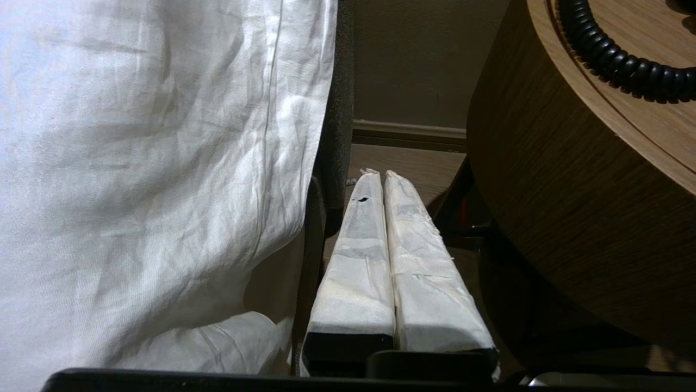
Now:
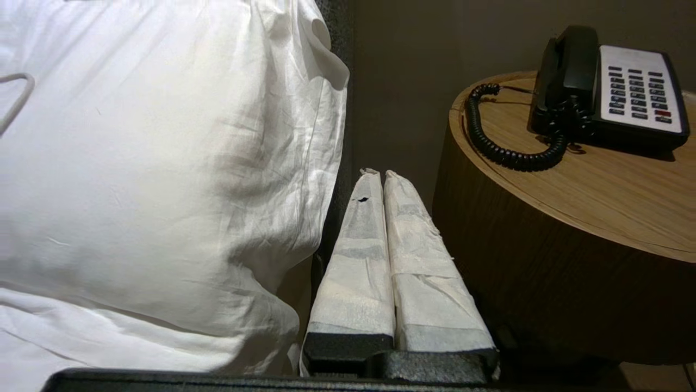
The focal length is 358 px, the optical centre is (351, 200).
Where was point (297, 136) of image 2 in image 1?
[250, 36]
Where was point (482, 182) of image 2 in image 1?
[582, 123]
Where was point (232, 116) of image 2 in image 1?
[76, 22]
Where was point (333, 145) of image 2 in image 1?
[318, 48]
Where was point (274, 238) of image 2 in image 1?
[214, 264]
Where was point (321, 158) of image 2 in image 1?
[298, 75]
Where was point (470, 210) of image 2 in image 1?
[543, 158]
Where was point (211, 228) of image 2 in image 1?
[59, 306]
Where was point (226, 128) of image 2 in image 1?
[62, 54]
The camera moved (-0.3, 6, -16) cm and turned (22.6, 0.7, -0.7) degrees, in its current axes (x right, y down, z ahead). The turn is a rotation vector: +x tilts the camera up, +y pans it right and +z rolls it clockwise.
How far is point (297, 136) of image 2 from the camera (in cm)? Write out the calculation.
In image 1: (250, 36)
Lens distortion: small
Without the rotation = (250, 36) rotated by (-22.6, -0.7, 0.7) degrees = (256, 186)
Shift in y = 186 - 136 = 50 px
Pixels from centre = 186 - 200 = -14 px
Depth = (focal length × move down - pixels from centre × move ahead) / shift = (358 × 6 - (-14) × (-16)) / 50 = (2148 - 224) / 50 = 1924 / 50 = 38.5 cm
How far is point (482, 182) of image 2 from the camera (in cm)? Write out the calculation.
In image 1: (582, 123)
Lens distortion: small
Without the rotation = (582, 123) rotated by (-22.6, -0.7, 0.7) degrees = (575, 269)
Shift in x = 575 - 482 = 93 px
Pixels from centre = 575 - 351 = 224 px
Depth = (focal length × move right - pixels from centre × move ahead) / shift = (358 × (-0.3) - 224 × (-16)) / 93 = (-107.4 - (-3584)) / 93 = 3476.6 / 93 = 37.4 cm
